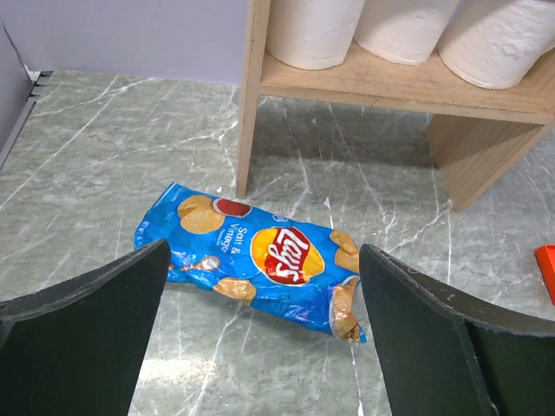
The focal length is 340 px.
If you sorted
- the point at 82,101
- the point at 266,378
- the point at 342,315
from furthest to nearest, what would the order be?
1. the point at 82,101
2. the point at 266,378
3. the point at 342,315

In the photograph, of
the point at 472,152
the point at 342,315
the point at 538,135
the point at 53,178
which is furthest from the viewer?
the point at 472,152

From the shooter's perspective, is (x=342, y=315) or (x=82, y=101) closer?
(x=342, y=315)

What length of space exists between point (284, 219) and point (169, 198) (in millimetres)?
171

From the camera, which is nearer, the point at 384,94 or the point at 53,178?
the point at 384,94

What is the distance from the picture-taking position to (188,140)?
592 mm

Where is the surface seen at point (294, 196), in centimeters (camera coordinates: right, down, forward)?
(3.0, -2.3, 55.8)

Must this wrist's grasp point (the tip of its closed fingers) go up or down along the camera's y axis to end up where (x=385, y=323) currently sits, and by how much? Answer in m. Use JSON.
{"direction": "down", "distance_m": 0.021}

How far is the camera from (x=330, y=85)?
0.38 metres

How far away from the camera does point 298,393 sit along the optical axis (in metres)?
0.40

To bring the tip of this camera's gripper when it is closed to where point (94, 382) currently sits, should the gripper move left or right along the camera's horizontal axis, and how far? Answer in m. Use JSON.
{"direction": "left", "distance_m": 0.043}

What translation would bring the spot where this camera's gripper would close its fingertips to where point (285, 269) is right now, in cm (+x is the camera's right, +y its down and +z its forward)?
(1.7, 5.3, 25.3)

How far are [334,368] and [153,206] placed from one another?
0.32 metres

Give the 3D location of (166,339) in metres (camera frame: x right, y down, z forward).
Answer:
(-0.132, 0.156, 0.408)

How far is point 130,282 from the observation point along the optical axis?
0.11m

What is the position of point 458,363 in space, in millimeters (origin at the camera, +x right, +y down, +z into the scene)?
(37, 32, 69)

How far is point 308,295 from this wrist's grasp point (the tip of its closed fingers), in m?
0.26

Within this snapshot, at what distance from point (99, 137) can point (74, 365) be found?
1.860 ft

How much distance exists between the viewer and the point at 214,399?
38.1cm

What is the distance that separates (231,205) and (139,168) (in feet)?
0.57

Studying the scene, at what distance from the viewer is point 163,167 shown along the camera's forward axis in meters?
0.55

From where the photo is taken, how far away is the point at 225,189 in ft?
1.79

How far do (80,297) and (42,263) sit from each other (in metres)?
0.44

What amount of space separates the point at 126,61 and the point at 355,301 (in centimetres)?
60.0

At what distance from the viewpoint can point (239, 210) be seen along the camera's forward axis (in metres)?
0.49

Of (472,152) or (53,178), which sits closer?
(53,178)

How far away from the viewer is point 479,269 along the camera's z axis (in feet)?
1.75
